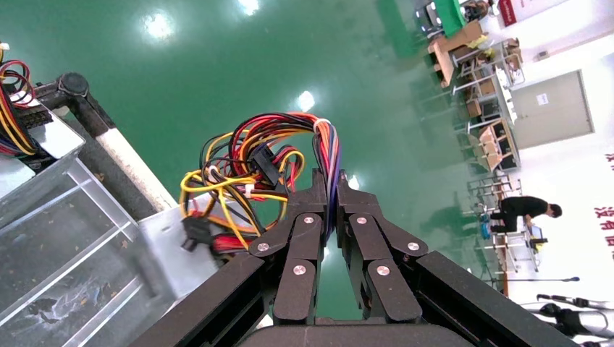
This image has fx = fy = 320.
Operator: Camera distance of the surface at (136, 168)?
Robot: 41.8 cm.
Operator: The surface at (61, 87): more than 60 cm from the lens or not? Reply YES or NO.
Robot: NO.
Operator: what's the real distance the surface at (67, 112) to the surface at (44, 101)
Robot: 3.4 cm.
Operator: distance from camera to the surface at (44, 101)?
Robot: 34.9 cm.
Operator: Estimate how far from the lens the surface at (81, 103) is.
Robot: 37.7 cm.
